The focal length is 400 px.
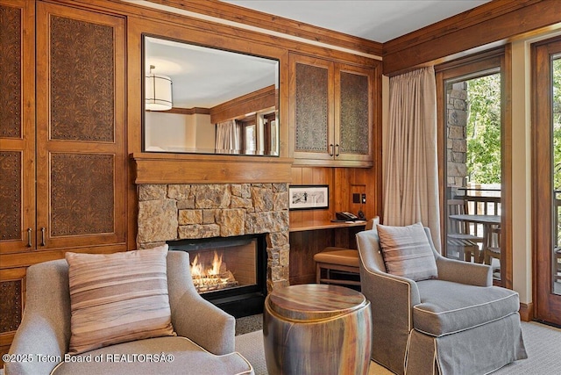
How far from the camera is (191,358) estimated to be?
5.65 feet

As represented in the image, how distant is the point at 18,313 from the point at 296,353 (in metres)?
2.04

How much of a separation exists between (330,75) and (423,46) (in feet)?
3.16

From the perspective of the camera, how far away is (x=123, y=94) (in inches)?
122

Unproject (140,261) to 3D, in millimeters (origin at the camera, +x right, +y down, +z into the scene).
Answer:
(-722, 380, 2068)

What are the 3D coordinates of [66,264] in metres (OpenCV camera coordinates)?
(-1.11, 0.40, 2.07)

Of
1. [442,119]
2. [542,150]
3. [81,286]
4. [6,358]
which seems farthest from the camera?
[442,119]

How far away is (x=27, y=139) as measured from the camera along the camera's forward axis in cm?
275

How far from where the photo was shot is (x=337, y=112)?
424cm

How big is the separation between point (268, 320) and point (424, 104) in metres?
2.92

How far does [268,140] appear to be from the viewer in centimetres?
377

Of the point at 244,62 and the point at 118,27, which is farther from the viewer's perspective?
the point at 244,62

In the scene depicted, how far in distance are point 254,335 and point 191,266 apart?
860 millimetres

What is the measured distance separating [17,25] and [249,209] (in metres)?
2.18

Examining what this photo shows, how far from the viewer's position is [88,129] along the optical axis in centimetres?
297

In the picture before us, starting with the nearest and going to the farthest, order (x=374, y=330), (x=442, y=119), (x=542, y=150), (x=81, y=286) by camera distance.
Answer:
(x=81, y=286)
(x=374, y=330)
(x=542, y=150)
(x=442, y=119)

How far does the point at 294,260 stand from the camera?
4453 mm

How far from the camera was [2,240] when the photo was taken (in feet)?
8.85

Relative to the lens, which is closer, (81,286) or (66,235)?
(81,286)

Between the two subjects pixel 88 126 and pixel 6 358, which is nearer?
pixel 6 358

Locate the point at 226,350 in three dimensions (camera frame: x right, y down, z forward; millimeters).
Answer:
(-245, 740, 1818)

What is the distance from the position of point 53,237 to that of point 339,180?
302 centimetres

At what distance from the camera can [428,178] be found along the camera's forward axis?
159 inches
